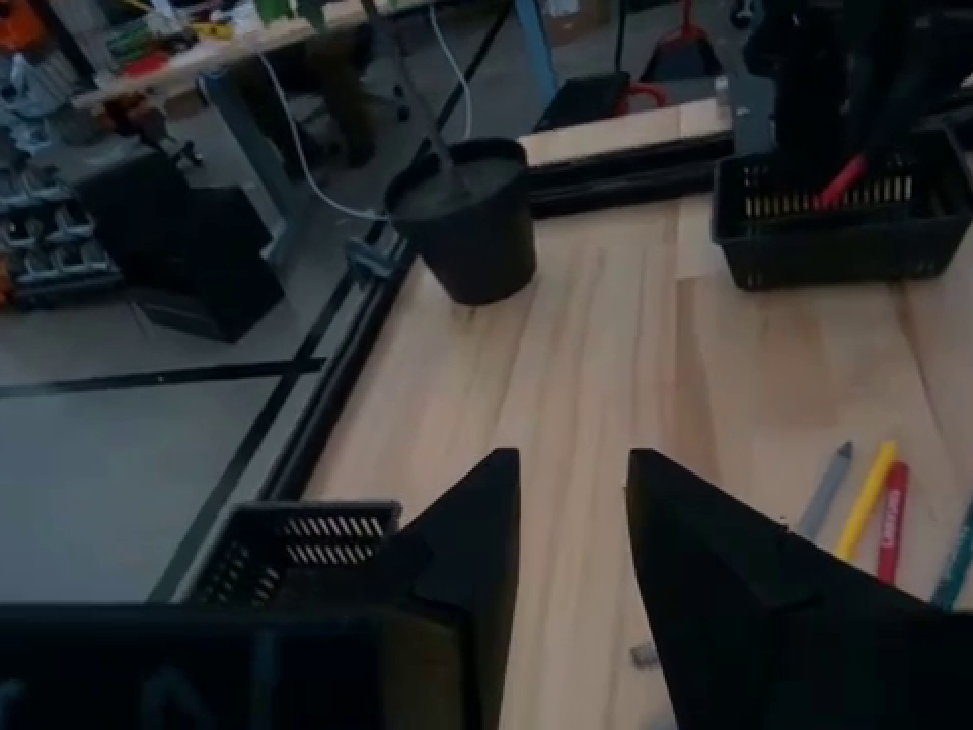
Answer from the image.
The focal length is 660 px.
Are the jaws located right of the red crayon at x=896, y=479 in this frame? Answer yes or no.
No
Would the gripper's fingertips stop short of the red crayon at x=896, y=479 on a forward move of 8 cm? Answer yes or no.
Yes
